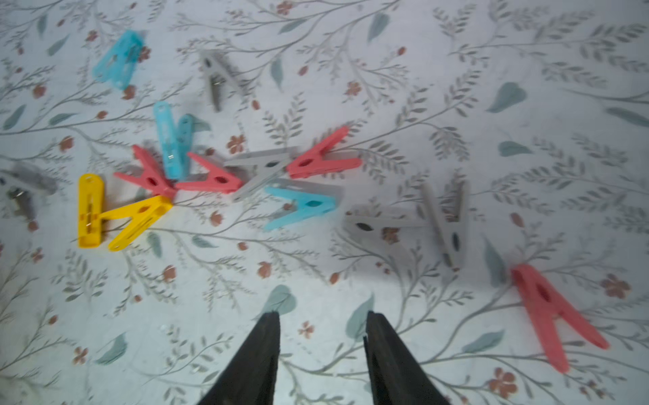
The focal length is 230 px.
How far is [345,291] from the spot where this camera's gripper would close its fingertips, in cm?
6.9

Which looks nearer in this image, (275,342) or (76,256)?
(275,342)

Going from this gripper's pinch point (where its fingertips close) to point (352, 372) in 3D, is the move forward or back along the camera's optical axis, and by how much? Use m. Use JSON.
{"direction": "forward", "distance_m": 0.056}

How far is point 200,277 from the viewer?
0.176m

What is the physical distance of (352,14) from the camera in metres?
0.205

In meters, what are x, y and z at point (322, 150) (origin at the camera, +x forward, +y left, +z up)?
(0.174, -0.001, 0.035)

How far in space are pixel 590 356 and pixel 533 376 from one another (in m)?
0.035

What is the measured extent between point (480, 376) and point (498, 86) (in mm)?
192

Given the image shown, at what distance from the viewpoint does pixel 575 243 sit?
15.0 centimetres

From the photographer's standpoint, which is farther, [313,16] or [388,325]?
[313,16]

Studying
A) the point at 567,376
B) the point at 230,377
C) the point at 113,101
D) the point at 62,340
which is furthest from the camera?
the point at 113,101

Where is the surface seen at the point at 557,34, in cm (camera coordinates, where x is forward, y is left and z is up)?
(17.8, -18.6, 12.1)

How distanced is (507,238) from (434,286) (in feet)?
0.192

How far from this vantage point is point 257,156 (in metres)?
0.190

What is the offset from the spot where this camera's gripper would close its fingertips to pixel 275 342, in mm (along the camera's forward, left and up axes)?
(0, 20, -5)

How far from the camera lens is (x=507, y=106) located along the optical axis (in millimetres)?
172

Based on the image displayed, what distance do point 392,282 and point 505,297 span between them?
72 mm

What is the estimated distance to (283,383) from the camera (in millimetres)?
155

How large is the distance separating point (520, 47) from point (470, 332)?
0.206 meters

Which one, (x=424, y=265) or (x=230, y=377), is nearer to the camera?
(x=230, y=377)

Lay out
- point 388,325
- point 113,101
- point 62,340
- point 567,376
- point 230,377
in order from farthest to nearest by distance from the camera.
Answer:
point 113,101 → point 62,340 → point 567,376 → point 388,325 → point 230,377

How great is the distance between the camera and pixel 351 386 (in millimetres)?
149

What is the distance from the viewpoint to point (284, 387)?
154 millimetres

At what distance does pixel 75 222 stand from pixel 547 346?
36.3 cm

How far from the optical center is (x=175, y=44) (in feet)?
0.736

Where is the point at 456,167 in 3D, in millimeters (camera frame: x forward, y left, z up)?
(168, -100, 22)

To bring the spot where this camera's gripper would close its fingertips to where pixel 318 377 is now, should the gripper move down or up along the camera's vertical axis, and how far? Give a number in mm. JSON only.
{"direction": "down", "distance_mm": 61}
